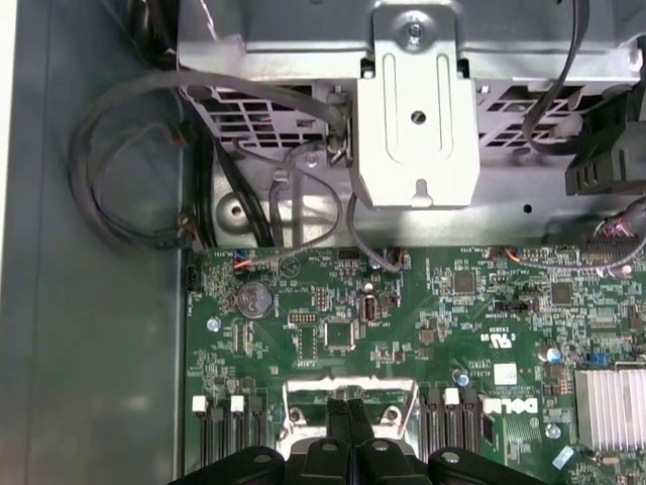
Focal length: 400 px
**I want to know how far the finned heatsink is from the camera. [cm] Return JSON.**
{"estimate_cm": 22.1}

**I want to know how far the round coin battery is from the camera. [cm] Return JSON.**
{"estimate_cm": 22.7}

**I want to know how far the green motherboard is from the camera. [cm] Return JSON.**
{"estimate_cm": 23.1}

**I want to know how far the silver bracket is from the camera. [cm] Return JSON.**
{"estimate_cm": 16.1}

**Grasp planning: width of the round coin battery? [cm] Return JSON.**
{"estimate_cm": 2.1}

